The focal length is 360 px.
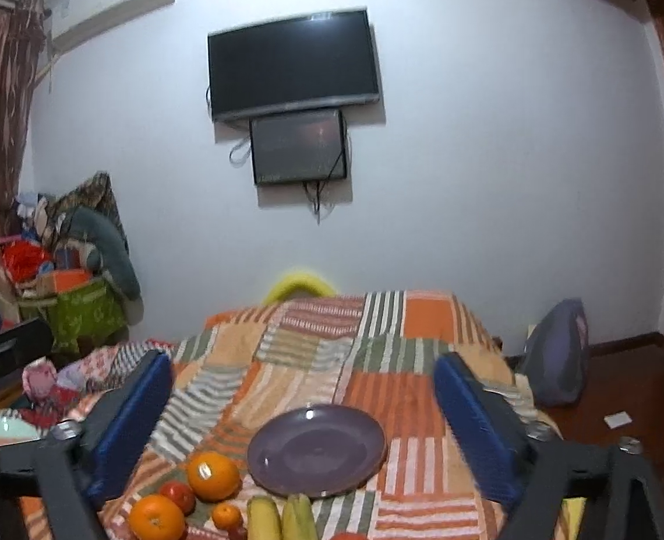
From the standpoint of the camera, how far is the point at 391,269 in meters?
1.567

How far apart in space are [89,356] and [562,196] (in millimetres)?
2099

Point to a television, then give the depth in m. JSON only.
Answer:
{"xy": [292, 64], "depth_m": 1.327}

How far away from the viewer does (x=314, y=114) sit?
1368mm

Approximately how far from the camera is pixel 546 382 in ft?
4.191

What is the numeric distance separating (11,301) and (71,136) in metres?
0.986

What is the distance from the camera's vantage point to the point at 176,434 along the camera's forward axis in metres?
0.495

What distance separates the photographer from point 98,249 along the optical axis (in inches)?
59.58

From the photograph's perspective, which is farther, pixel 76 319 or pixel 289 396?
pixel 76 319

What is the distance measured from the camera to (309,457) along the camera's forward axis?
1.484 feet

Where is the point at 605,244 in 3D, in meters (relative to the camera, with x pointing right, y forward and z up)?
(1.382, 1.423, 0.119)

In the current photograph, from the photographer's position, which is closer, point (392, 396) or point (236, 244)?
point (392, 396)

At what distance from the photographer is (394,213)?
1510 mm

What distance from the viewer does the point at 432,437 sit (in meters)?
0.468

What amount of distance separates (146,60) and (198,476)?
6.116ft

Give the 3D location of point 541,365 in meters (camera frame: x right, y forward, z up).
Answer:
(0.903, 1.313, -0.405)

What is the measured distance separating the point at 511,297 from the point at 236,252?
51.37 inches
